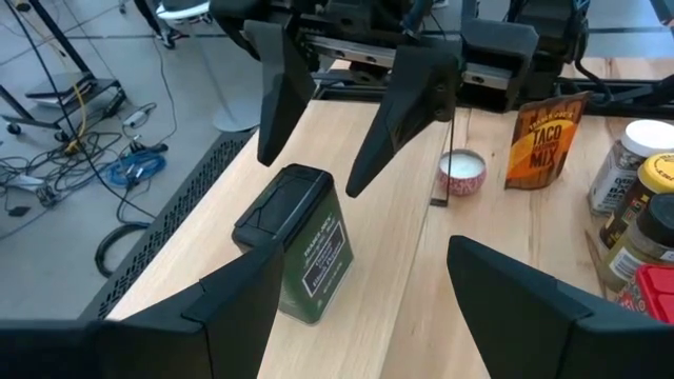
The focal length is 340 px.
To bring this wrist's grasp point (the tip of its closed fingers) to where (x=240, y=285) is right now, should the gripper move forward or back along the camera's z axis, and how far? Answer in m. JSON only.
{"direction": "back", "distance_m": 0.039}

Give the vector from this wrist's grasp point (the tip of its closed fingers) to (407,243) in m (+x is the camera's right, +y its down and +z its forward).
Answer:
(0.038, 0.017, 0.134)

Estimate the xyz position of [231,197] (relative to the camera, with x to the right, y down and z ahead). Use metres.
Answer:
(-0.098, 0.004, 0.309)

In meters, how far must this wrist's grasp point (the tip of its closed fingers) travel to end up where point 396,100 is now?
0.090

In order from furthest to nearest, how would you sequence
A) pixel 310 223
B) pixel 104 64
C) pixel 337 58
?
pixel 104 64 → pixel 337 58 → pixel 310 223

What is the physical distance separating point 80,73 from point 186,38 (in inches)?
41.73

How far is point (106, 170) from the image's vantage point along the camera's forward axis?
6.239 feet

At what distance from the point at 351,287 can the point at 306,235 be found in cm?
7.2

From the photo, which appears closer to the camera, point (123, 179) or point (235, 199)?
point (235, 199)

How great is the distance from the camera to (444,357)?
32.2cm

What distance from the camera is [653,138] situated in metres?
0.325

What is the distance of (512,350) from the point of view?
75mm

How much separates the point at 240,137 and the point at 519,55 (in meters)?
0.835

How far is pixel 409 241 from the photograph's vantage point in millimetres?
245

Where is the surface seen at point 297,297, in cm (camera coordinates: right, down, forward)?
(-2.3, 5.8, 18.9)

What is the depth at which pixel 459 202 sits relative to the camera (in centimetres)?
44.5

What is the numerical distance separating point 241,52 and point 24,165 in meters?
1.655

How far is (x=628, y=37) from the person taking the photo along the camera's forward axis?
193.6 cm

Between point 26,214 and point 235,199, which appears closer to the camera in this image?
point 235,199

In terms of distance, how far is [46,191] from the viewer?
1.851m

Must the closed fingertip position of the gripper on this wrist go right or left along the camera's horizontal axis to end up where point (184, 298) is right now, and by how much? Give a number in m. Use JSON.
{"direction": "left", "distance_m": 0.040}

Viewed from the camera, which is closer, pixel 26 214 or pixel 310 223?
pixel 310 223

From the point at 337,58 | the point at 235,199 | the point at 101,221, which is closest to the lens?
the point at 337,58

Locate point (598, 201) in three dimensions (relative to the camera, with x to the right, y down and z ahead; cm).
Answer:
(29.7, 1.0, 38.7)

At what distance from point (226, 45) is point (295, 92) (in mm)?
3083

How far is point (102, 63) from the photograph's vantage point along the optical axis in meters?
2.853

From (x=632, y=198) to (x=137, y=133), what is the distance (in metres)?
2.450
